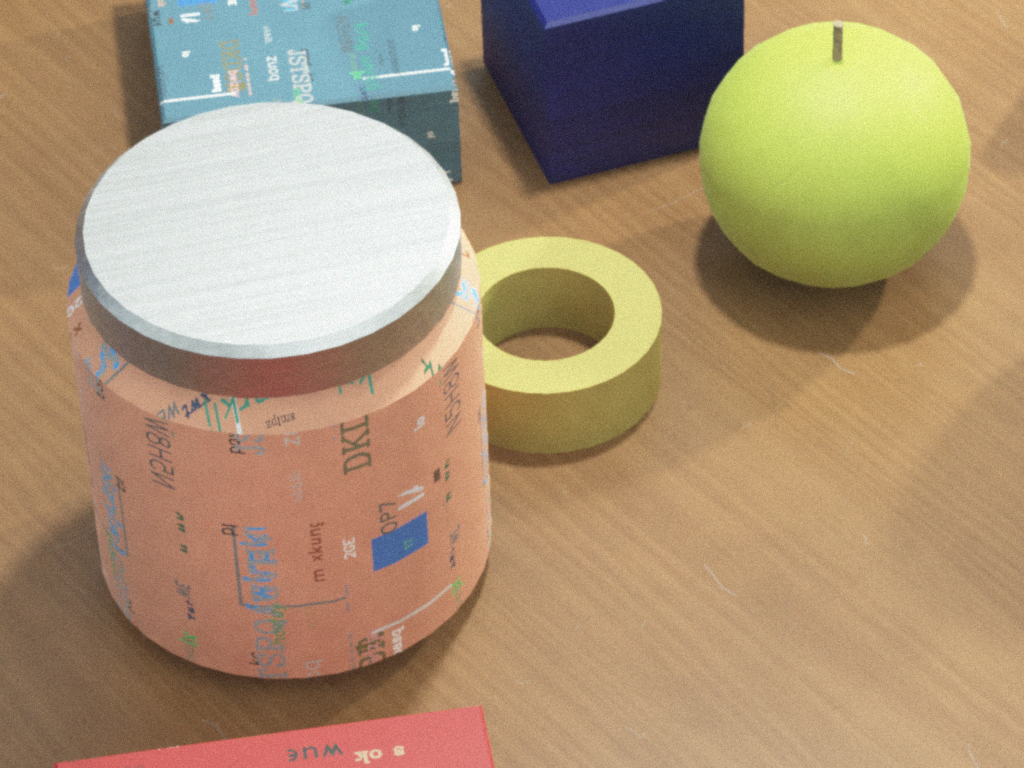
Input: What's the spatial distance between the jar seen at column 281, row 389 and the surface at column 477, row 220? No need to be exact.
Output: 179mm
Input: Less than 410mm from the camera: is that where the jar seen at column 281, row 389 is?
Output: No
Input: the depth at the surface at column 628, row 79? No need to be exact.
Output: 1030mm
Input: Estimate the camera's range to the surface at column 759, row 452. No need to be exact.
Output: 975mm
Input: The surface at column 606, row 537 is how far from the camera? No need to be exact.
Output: 957mm
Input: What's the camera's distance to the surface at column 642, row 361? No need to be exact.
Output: 973mm
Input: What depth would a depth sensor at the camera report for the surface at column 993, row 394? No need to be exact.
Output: 987mm
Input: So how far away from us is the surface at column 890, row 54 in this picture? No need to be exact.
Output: 988mm
